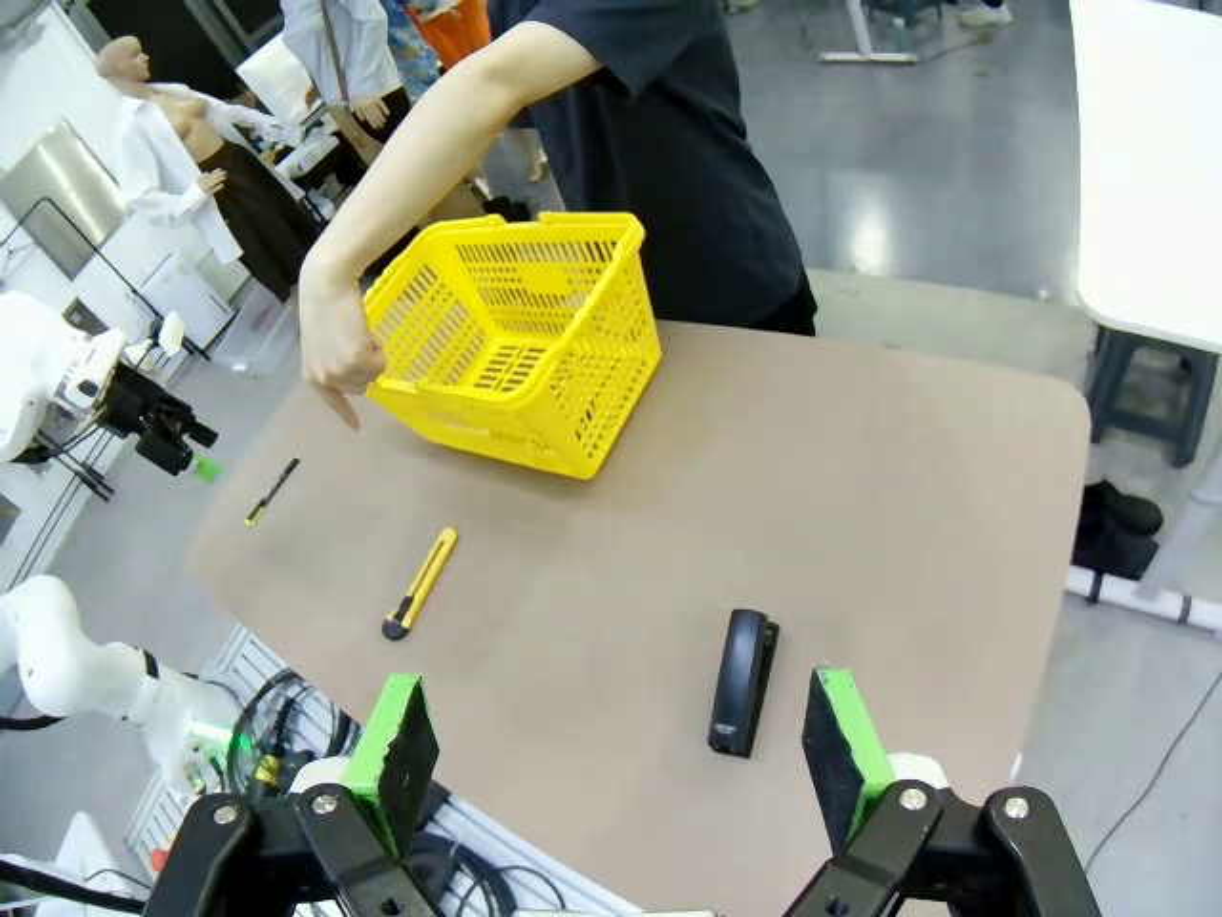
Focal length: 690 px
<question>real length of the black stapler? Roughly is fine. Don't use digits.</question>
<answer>eleven centimetres</answer>
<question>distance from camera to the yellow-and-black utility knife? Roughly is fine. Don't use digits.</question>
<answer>seventy-six centimetres</answer>
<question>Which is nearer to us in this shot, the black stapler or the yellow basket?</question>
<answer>the black stapler</answer>
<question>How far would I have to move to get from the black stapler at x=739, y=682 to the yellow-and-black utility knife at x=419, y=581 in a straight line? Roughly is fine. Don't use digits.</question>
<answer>forty centimetres</answer>
